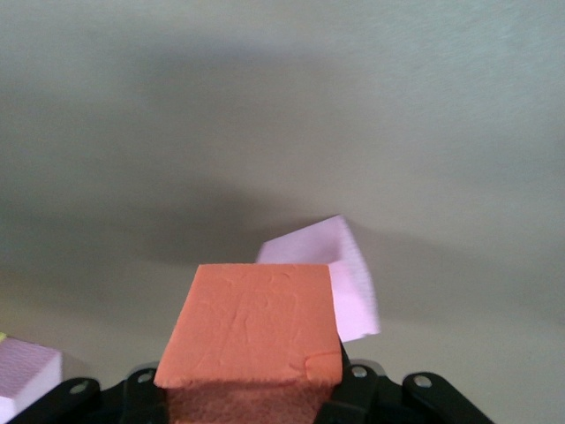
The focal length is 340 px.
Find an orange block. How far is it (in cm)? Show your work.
Pixel: (253, 348)
Edges: (169, 343), (339, 343)
Apparent size = 339 - 169 = 170 px
Physical size: about 5.7 cm
Depth = focal length * physical size / apparent size = 340 * 5.7 / 170 = 11.4 cm
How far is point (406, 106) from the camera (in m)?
0.210
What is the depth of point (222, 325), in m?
0.120
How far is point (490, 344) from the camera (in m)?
0.281
